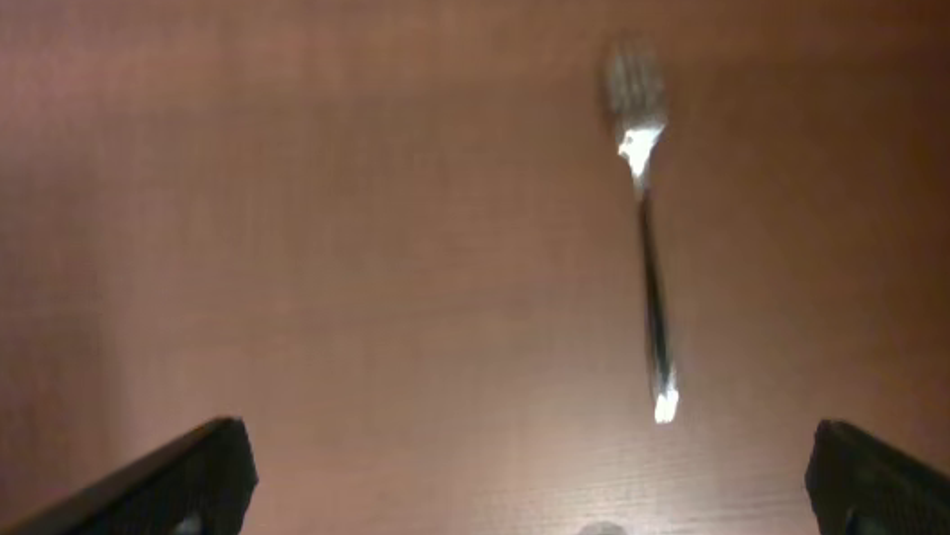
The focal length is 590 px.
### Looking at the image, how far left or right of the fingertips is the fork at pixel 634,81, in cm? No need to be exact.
right 6

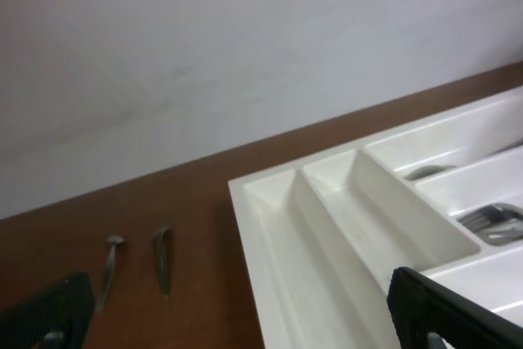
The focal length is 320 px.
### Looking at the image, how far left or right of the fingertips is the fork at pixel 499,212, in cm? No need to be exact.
right 25

